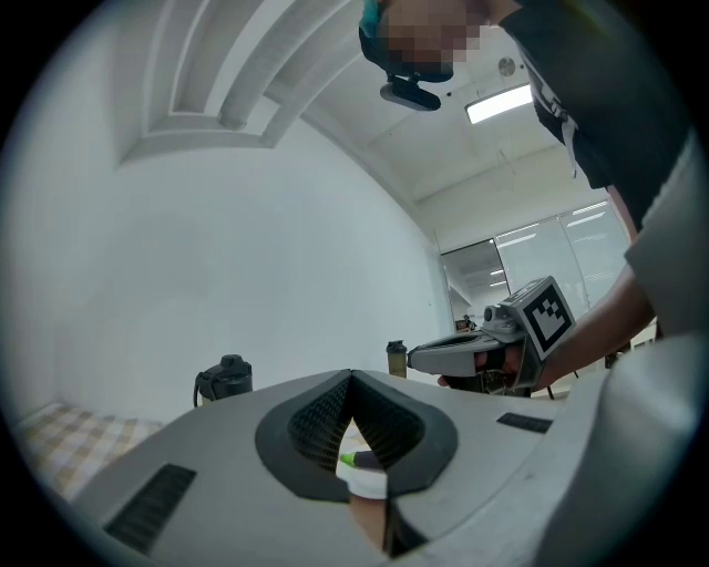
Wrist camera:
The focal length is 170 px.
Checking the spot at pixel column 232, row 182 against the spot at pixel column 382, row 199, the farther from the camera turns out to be the spot at pixel column 382, row 199.
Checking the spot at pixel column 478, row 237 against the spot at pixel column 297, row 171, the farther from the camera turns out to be the spot at pixel column 478, row 237.
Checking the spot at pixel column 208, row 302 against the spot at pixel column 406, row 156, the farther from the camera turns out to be the spot at pixel column 406, row 156.
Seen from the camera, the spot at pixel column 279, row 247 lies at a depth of 607 mm.
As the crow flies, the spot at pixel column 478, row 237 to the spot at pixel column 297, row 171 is 2893 mm.
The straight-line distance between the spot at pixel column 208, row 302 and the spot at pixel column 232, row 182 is 458 mm.
